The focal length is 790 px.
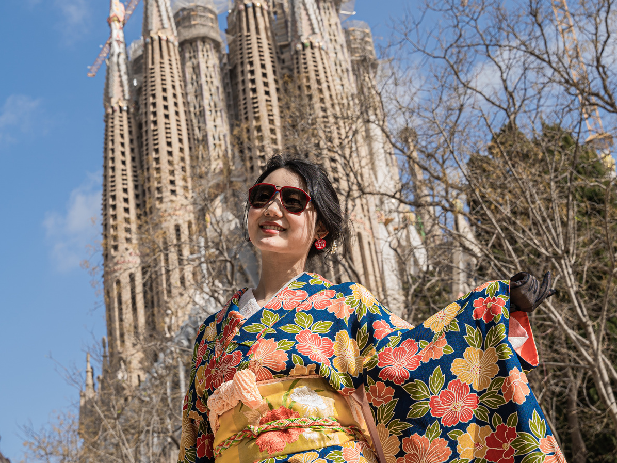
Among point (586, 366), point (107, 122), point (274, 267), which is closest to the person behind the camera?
point (274, 267)

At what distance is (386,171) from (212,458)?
22322 millimetres

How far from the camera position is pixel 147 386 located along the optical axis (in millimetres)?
18155

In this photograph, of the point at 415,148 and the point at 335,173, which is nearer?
the point at 415,148

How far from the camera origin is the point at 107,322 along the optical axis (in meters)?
39.3

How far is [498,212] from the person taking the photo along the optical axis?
11.6 meters

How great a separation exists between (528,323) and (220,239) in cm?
1363

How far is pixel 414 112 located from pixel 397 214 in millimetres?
5987

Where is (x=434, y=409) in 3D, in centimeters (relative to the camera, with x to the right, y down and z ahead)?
(41, 58, 261)

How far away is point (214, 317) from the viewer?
3.04m

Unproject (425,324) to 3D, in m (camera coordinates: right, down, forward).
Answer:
(0.40, 0.32, 2.73)

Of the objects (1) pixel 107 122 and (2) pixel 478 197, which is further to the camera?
(1) pixel 107 122

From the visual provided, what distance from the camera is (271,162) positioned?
3171mm

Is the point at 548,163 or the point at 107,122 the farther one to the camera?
the point at 107,122

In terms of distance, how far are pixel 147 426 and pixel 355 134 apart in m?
8.11

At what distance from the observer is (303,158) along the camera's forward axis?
3.20 meters

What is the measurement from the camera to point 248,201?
10.4 feet

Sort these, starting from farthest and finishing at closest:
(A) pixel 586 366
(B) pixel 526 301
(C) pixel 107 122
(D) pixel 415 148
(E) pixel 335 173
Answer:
(C) pixel 107 122 > (E) pixel 335 173 > (D) pixel 415 148 > (A) pixel 586 366 > (B) pixel 526 301

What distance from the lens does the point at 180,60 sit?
4862 cm

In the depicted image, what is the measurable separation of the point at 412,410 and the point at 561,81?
8.90 m

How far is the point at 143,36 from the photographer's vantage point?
4847 centimetres

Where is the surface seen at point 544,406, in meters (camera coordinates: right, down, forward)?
(3.67, 2.74, 12.71)

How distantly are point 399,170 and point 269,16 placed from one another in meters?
35.8
